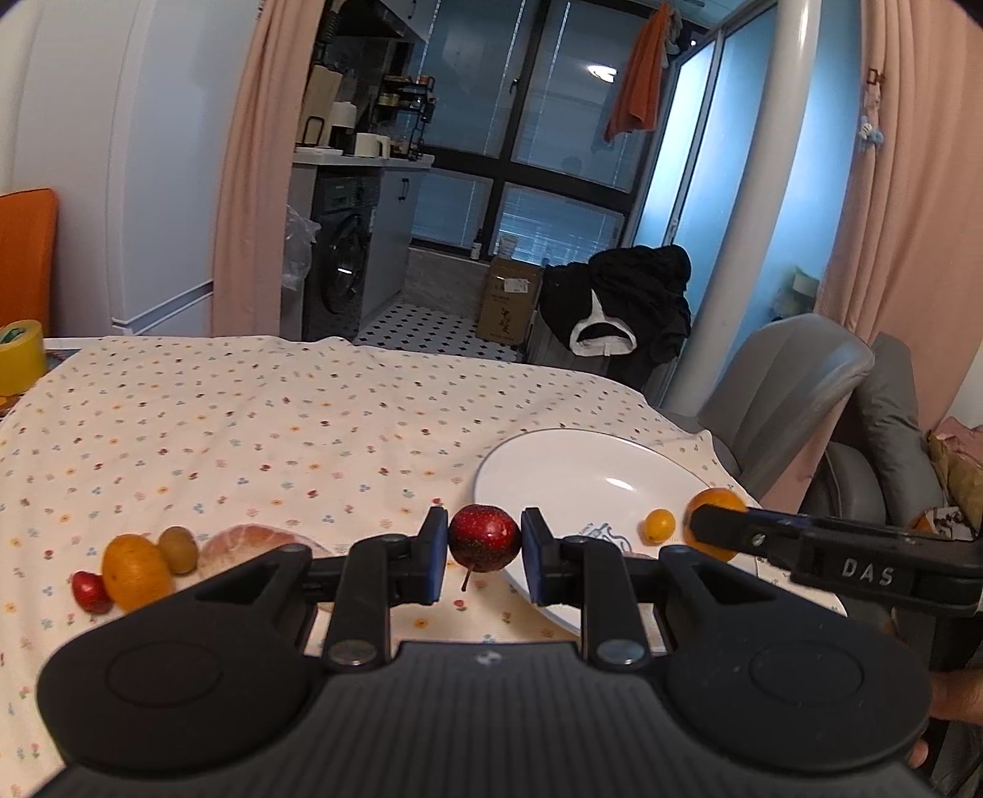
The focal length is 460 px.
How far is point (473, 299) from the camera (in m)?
2.723
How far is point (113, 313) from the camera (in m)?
0.692
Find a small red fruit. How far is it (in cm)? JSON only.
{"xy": [483, 536], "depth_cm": 13.5}
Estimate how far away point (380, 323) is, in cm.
243.4
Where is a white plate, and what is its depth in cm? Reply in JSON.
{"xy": [552, 457], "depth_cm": 34.9}
